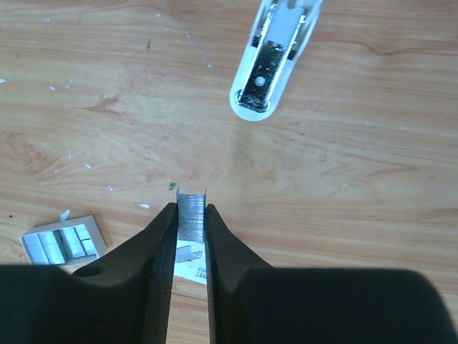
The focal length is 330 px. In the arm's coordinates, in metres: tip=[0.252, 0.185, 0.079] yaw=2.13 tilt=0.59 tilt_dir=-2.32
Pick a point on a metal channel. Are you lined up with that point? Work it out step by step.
Metal channel: at (269, 54)
Where the gripper would land: (212, 168)
Error right in the image ~ 0.032 m
Error up in the image ~ 0.068 m
Image right, in the arm's axes = (cos(yaw), sin(yaw)) = (cos(2.13), sin(2.13)) = (-0.531, 0.848)
Image up, in the arm's axes = (-sin(yaw), cos(yaw)) = (-0.848, -0.531)
Move = error right * image right + error up * image up = 0.032 * (-0.531, 0.848) + 0.068 * (-0.848, -0.531) = (-0.075, -0.009) m
New position = tip + move = (0.252, 0.185) + (-0.075, -0.009) = (0.177, 0.176) m
Distance to move = sqrt((-0.075)**2 + (-0.009)**2) = 0.076 m
Lined up (within 0.02 m)? 0.076 >= 0.02, so no
